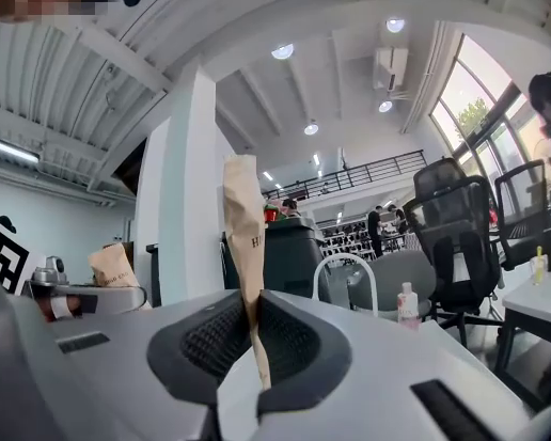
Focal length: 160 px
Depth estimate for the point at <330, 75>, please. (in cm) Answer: 374.7
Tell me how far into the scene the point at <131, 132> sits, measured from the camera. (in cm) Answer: 131.1
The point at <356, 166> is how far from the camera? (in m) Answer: 5.718
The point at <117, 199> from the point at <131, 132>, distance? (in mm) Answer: 2308
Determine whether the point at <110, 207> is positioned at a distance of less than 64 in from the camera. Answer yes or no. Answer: No
